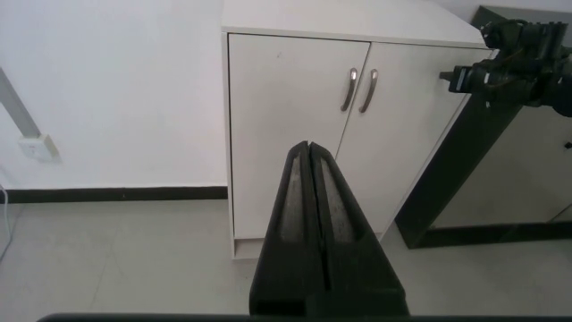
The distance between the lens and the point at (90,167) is 94.4 cm.
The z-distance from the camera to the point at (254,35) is 44.6 cm.
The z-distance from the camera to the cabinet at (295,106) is 54.8 cm.
